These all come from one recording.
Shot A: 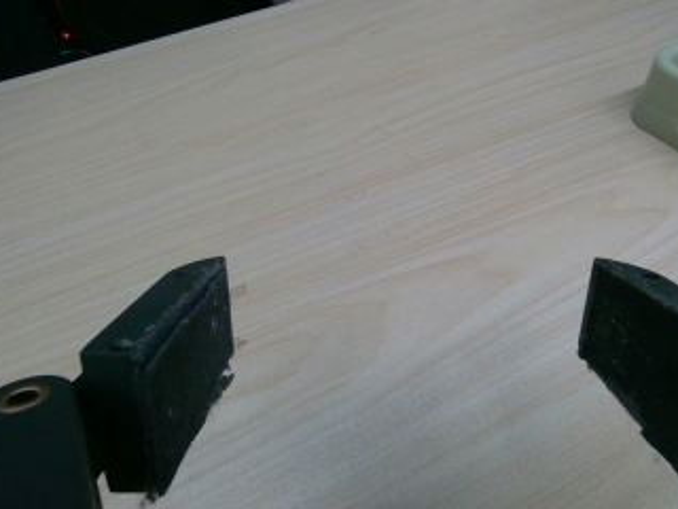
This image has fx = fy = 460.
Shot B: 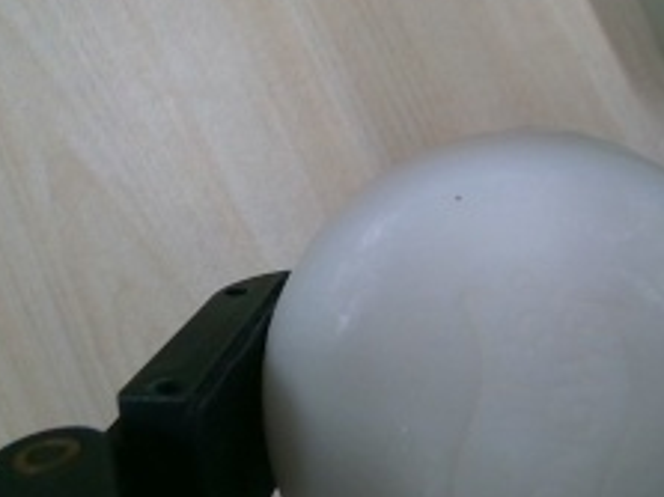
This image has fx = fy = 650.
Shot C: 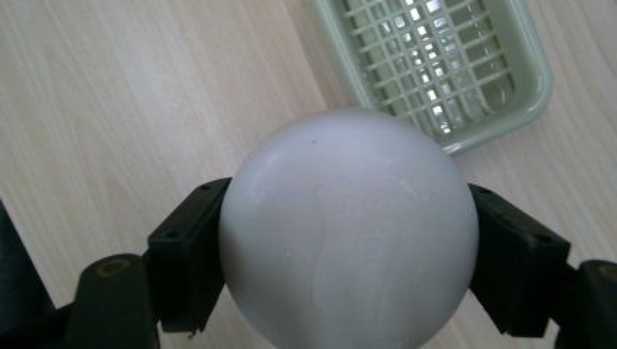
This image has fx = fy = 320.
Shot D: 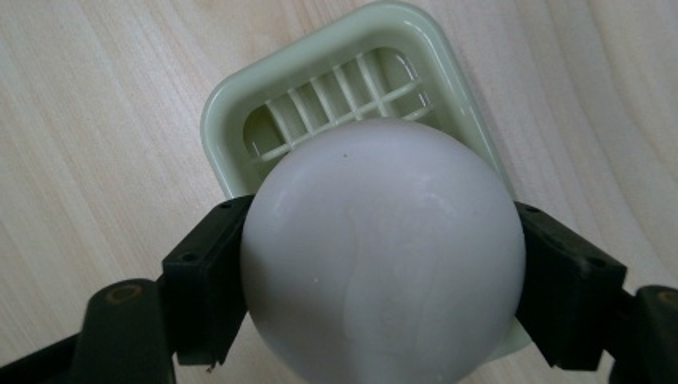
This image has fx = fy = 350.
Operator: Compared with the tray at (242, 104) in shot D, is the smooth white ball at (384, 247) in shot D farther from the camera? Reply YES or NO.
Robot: NO
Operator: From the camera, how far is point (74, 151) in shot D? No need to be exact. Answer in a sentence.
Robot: Its depth is about 150mm.
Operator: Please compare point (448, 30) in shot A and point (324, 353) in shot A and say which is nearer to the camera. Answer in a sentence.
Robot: That's point (324, 353) in shot A.
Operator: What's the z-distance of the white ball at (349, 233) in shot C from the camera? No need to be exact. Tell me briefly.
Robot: 66mm from the camera.
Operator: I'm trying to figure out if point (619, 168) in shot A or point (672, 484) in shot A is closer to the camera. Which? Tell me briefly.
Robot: Looks like point (672, 484) in shot A.
